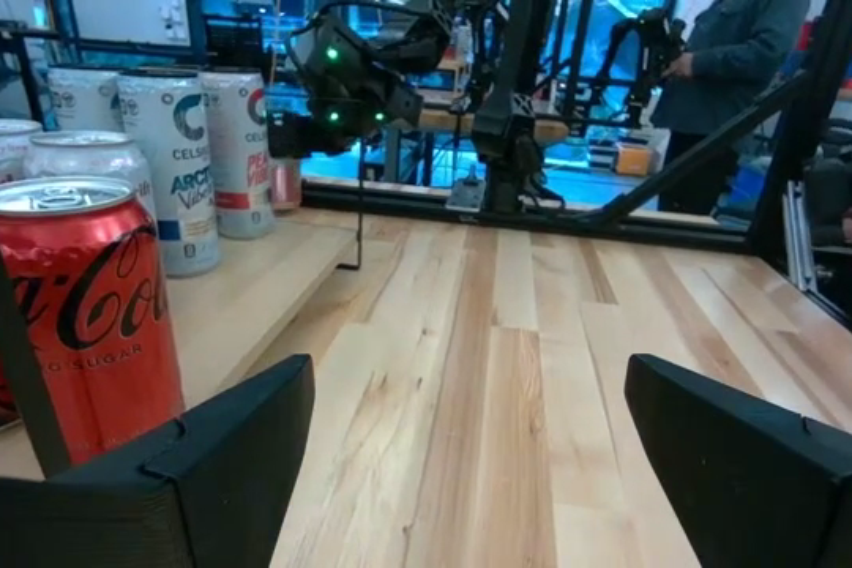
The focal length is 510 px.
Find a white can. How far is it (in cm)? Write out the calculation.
Pixel: (161, 93)
Edge pixels: (158, 71), (187, 276)
Apparent span = sqrt((187 - 158)^2 + (276 - 71)^2) = 207 px
Real span: about 15.7 cm
Distance = focal length * real span / apparent span = 510 * 15.7 / 207 = 38.7 cm
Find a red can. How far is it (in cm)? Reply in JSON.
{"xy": [70, 221], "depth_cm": 19.4}
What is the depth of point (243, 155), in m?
0.46
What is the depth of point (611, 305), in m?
0.55
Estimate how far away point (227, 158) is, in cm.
45.6
